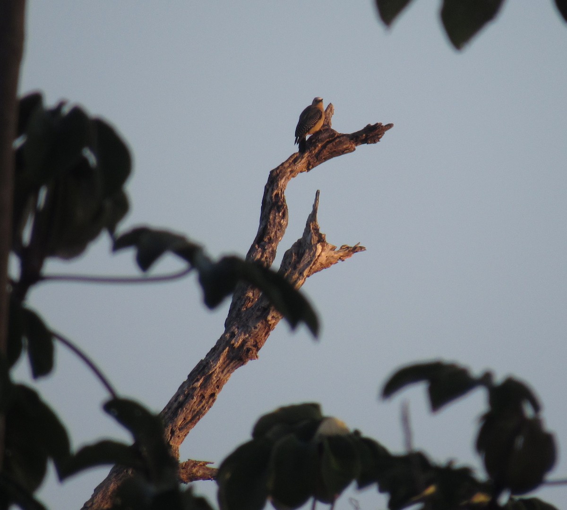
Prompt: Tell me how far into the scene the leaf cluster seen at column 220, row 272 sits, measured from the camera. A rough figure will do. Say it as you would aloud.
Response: One hundred sixty-two centimetres

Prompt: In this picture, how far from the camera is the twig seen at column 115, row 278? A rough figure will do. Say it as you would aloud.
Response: One hundred sixty-seven centimetres

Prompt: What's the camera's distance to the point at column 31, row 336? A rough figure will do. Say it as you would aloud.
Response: One hundred seventy-eight centimetres

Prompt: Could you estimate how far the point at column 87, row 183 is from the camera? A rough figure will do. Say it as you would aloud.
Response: One hundred seventy-one centimetres

